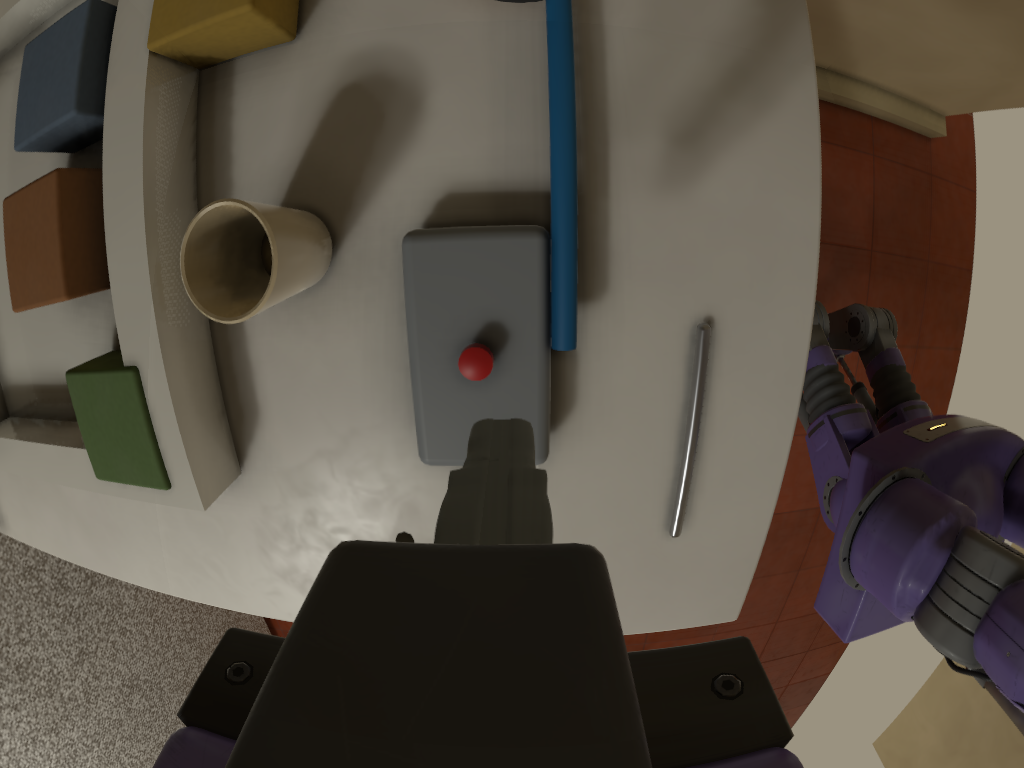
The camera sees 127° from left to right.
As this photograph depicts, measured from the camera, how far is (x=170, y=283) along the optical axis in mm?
229

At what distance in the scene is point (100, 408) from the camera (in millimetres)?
232

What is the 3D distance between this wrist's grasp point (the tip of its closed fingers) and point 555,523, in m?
0.175

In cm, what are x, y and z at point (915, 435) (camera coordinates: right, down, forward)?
(53.0, 6.8, 44.3)

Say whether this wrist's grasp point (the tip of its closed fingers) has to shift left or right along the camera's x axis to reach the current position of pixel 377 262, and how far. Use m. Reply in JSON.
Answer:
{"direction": "left", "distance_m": 0.077}

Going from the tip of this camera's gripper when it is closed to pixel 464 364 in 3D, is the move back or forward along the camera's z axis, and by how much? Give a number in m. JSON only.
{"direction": "forward", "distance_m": 0.069}

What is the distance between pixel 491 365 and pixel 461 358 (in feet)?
0.052

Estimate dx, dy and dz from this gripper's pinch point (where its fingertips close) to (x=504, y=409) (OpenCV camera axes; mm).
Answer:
(-1, -6, 92)

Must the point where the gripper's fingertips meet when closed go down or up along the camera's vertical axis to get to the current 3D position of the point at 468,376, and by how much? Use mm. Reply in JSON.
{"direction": "up", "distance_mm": 24}

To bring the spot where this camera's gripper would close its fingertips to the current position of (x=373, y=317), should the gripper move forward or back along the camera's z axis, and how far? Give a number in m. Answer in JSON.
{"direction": "forward", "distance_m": 0.106}

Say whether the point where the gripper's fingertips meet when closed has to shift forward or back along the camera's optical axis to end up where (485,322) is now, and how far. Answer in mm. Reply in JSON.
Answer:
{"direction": "forward", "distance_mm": 76}

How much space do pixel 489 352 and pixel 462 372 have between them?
0.017m

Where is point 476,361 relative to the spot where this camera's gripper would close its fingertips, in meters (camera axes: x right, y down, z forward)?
(-0.015, -0.032, 0.067)

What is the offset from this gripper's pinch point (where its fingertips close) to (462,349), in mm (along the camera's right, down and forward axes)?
(-23, -39, 81)

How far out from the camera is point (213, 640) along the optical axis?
1.164 m

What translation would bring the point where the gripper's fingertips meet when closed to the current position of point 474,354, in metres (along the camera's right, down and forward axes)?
(-0.016, -0.035, 0.067)

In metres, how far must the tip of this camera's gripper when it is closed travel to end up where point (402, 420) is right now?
0.145

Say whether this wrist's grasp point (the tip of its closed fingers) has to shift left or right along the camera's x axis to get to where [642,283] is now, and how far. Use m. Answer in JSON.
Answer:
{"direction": "right", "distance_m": 0.081}

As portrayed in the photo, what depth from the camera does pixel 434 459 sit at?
0.887ft

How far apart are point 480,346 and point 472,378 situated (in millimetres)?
17
